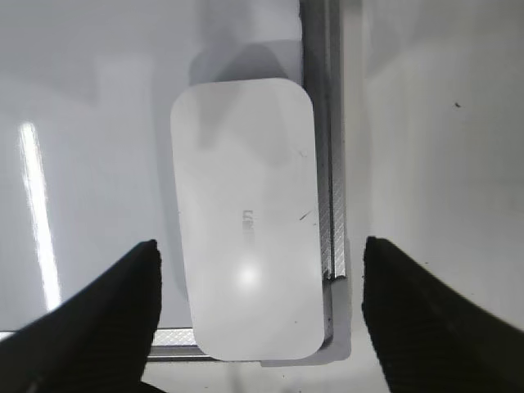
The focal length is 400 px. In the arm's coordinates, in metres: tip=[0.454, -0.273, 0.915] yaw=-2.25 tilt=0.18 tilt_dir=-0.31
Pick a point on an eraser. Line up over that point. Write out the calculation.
Eraser: at (246, 221)
Spot straight below the gripper: (265, 207)
Gap right in the picture ≈ -0.008 m
Gap up in the picture ≈ -0.006 m
Picture right, in the arm's axes = (cos(yaw), sin(yaw)) = (cos(-2.25), sin(-2.25)) = (-0.628, -0.778)
Picture up, in the arm's axes = (-sin(yaw), cos(yaw)) = (0.778, -0.628)
Move = gap right × picture right + gap up × picture up = -0.008 × (-0.628, -0.778) + (-0.006) × (0.778, -0.628) = (0.000, 0.010) m
New position = tip + move = (0.454, -0.273) + (0.000, 0.010) = (0.454, -0.263) m
Distance to move = √(0.000² + 0.010²) = 0.010 m
Already lined up (within 0.02 m)? 0.010 < 0.02, so yes
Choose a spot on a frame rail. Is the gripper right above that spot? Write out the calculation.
Frame rail: at (328, 164)
Spot straight below the gripper: (265, 207)
Gap right in the picture ≈ 0.031 m
Gap up in the picture ≈ 0.012 m
Picture right, in the arm's axes = (cos(yaw), sin(yaw)) = (cos(-2.25), sin(-2.25)) = (-0.628, -0.778)
Picture up, in the arm's axes = (-sin(yaw), cos(yaw)) = (0.778, -0.628)
Move = gap right × picture right + gap up × picture up = 0.031 × (-0.628, -0.778) + 0.012 × (0.778, -0.628) = (-0.010, -0.032) m
New position = tip + move = (0.454, -0.273) + (-0.010, -0.032) = (0.444, -0.305) m
Distance to move = √((-0.010)² + (-0.032)²) = 0.034 m
Lined up (within 0.02 m)? 0.034 ≥ 0.02, so no
